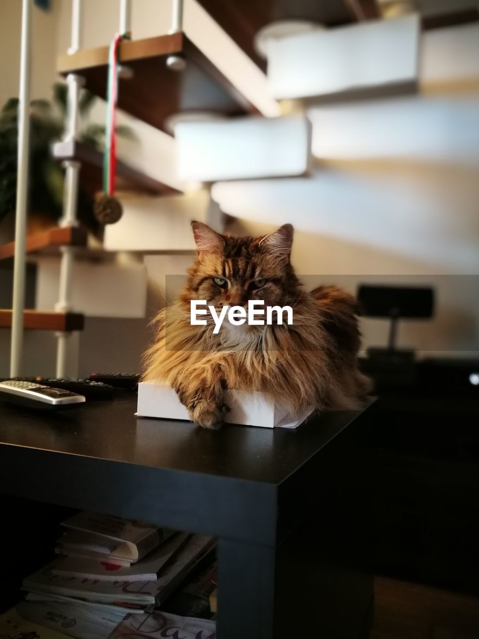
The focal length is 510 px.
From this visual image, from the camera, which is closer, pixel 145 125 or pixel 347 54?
pixel 347 54

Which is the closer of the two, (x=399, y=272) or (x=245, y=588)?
(x=245, y=588)

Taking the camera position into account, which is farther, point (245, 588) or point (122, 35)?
point (122, 35)

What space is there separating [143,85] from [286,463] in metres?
1.10

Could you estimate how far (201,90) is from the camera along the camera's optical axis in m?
1.22

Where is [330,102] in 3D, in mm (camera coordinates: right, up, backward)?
(225, 538, -1241)

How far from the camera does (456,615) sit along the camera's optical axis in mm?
1159

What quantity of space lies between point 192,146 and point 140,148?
0.16 metres

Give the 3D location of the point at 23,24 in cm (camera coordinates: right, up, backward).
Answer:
(-53, 72, -123)

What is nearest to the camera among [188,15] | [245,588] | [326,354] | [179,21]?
[245,588]

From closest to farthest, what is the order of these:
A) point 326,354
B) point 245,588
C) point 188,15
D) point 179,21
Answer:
point 245,588 → point 326,354 → point 179,21 → point 188,15

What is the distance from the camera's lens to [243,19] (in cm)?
116

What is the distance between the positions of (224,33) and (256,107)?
0.21 meters

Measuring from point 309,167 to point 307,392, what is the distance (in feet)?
2.40

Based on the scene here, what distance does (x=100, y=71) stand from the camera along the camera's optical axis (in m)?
1.24

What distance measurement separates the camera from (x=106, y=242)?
128cm

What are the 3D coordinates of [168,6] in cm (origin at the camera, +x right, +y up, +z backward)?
(-19, 86, -138)

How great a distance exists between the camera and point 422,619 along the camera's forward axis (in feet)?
3.71

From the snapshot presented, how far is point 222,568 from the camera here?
1.40 feet

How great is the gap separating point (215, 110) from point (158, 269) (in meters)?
0.51

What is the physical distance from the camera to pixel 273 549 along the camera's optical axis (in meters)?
0.41

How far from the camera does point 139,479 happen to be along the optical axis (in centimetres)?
45

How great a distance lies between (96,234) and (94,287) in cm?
14
